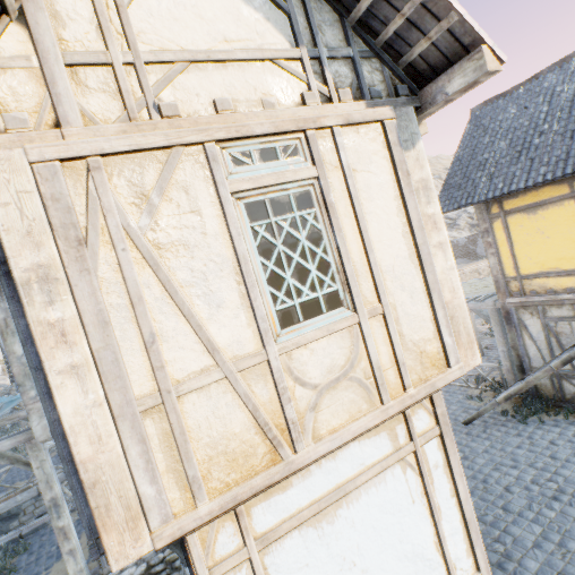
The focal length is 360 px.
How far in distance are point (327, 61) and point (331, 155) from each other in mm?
1050

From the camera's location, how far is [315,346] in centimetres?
332

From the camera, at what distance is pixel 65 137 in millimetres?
2596

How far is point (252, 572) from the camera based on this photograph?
312 cm

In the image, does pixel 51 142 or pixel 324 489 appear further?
pixel 324 489

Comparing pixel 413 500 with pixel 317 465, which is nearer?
pixel 317 465

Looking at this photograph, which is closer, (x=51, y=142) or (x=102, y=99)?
(x=51, y=142)

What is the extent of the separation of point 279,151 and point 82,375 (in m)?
2.44

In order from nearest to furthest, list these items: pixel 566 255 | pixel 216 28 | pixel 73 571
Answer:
pixel 216 28 < pixel 73 571 < pixel 566 255

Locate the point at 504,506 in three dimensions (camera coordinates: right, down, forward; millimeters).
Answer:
(4215, 4276, 7220)

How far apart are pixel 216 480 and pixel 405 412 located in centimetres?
213

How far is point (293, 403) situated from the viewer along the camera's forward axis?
10.5 ft

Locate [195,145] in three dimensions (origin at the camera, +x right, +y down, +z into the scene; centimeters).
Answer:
(-76, -117, 296)

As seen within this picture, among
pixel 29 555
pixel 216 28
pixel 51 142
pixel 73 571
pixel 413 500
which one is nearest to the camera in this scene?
pixel 51 142

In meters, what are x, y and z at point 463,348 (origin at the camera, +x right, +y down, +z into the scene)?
(1.97, 0.68, 4.15)

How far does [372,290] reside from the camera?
3654mm

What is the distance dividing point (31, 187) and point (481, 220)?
421 inches

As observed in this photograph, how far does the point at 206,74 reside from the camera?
316 cm

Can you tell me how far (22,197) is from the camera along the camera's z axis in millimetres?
2411

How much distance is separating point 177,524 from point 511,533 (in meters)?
6.74

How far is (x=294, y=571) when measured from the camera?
3.29 m

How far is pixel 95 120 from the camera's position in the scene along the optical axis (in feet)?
8.99

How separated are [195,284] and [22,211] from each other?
1271 mm
